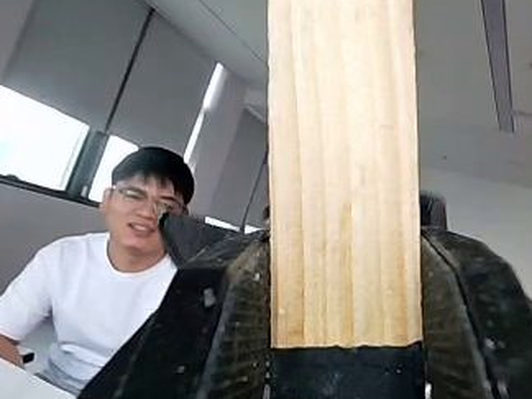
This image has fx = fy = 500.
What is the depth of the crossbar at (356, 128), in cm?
9.2
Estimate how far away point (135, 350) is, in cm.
6.3
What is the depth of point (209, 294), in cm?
7.0
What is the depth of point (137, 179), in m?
1.046
